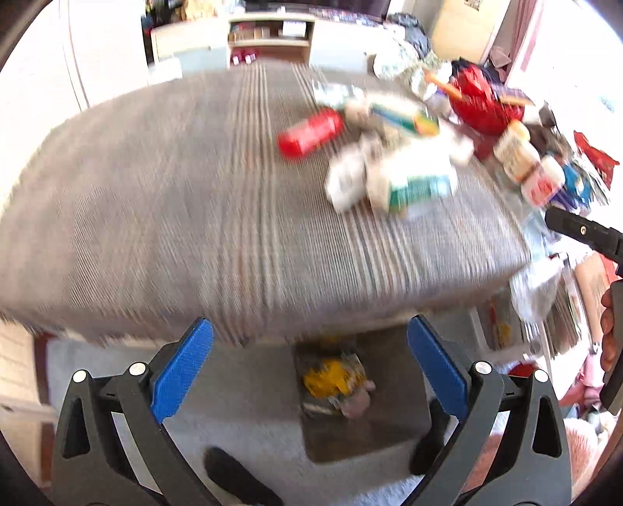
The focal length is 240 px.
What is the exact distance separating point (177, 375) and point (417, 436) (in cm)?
35.9

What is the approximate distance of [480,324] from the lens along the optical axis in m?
0.591

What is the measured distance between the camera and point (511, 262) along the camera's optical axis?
0.771 ft

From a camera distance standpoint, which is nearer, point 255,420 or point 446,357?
point 446,357

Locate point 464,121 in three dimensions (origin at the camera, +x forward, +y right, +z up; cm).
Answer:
(42.3, 36.0, 30.8)

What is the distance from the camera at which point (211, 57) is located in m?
0.998

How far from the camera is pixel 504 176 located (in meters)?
0.367

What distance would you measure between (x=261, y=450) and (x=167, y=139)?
1.994ft

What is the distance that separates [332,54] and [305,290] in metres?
1.558

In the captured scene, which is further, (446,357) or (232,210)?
(232,210)

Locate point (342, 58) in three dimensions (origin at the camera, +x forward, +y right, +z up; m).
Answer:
(1.137, 0.188, 1.210)

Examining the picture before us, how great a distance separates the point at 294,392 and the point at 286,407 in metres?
0.040

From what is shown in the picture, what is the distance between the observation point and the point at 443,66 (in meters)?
1.039

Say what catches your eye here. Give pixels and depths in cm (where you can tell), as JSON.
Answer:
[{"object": "yellow wrapper", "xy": [331, 379], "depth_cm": 42.6}, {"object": "dark bin", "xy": [389, 428]}]

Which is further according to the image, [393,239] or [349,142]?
[349,142]

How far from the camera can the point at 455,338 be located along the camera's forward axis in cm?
56.5

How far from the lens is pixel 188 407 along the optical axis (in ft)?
1.326

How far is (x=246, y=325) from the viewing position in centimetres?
18.6
